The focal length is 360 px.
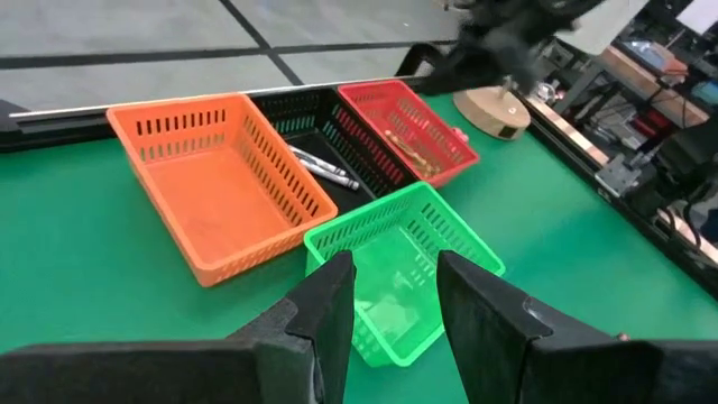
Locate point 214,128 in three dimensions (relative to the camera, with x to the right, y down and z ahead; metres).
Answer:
(-0.134, -0.069, 0.329)

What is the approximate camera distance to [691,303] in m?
0.509

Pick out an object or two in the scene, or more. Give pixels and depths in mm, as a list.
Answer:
- black basket (367, 153): 391 mm

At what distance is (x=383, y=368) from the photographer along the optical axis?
0.928ft

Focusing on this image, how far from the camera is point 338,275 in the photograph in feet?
0.286

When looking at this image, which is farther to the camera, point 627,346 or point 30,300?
point 30,300

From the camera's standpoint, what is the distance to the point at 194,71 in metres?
1.582

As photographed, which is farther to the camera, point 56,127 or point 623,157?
point 623,157

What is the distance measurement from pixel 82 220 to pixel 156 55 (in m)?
1.620

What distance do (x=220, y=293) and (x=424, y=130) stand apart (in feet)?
1.044

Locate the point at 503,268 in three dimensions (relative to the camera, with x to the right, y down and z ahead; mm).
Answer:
(124, 57, 319)

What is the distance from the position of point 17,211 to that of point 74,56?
5.051ft

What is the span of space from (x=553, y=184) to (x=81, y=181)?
60.2cm

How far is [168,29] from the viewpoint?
1.708 metres

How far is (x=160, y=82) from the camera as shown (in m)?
1.468

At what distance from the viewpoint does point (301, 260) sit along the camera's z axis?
314 mm

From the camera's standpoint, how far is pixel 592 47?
0.491 meters

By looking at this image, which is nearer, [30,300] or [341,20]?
[30,300]
